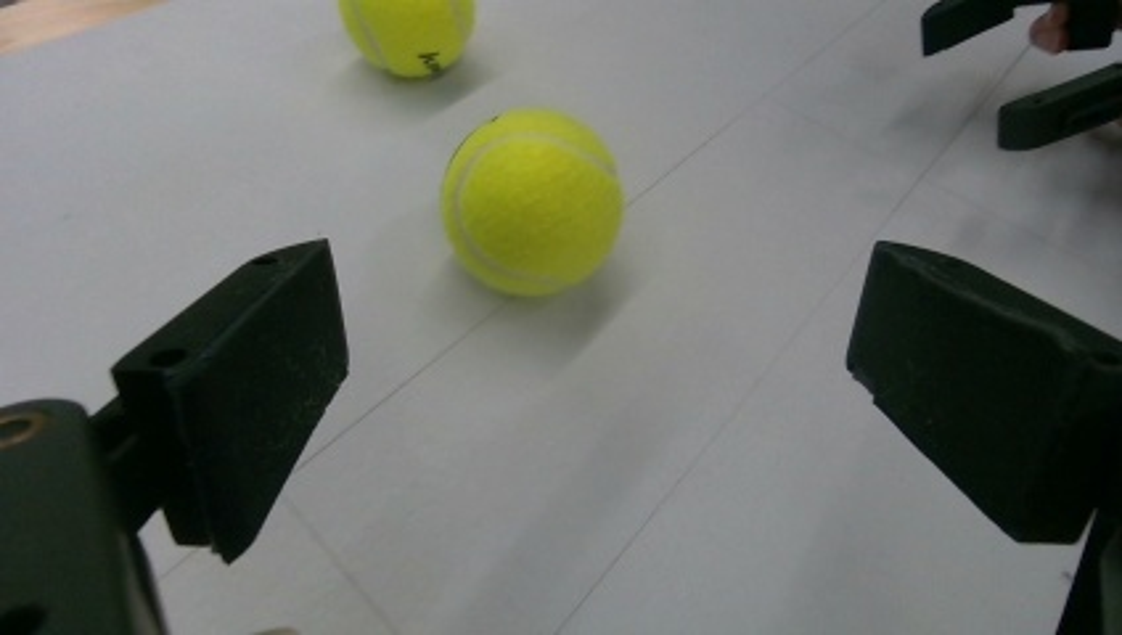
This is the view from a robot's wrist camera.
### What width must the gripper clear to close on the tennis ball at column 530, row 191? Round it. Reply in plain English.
The physical width of the tennis ball at column 530, row 191 comes out to 6 centimeters.

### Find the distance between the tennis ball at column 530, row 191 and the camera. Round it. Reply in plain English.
From where the picture was taken, the tennis ball at column 530, row 191 is about 18 centimeters away.

